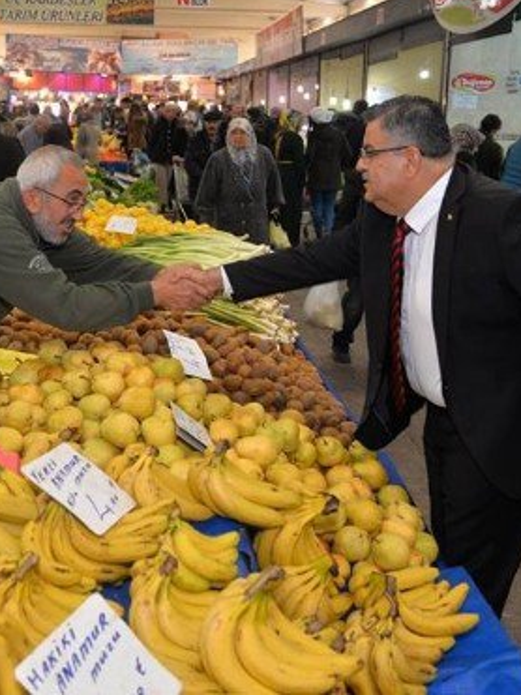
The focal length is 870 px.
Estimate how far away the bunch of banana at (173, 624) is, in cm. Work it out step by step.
Edges: (181, 568), (184, 694)
True size ≈ 21.6 cm
Size in pixels = √((184 - 181)² + (694 - 568)²) = 126 px
Distance from the camera = focal length × true size / size in pixels = 870 × 21.6 / 126 = 149.1 cm
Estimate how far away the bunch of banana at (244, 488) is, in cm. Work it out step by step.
Edges: (189, 469), (288, 518)
True size ≈ 26.4 cm
Size in pixels = √((288 - 189)² + (518 - 469)²) = 110 px
Distance from the camera = focal length × true size / size in pixels = 870 × 26.4 / 110 = 208.8 cm
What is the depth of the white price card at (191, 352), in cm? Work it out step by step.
Edges: (163, 330), (211, 380)
True size ≈ 25.3 cm
Size in pixels = √((211 - 163)² + (380 - 330)²) = 69 px
Distance from the camera = focal length × true size / size in pixels = 870 × 25.3 / 69 = 319.0 cm
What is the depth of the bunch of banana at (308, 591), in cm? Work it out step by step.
Edges: (274, 595), (338, 568)
True size ≈ 13.5 cm
Size in pixels = √((338 - 274)² + (595 - 568)²) = 69 px
Distance from the camera = focal length × true size / size in pixels = 870 × 13.5 / 69 = 170.2 cm
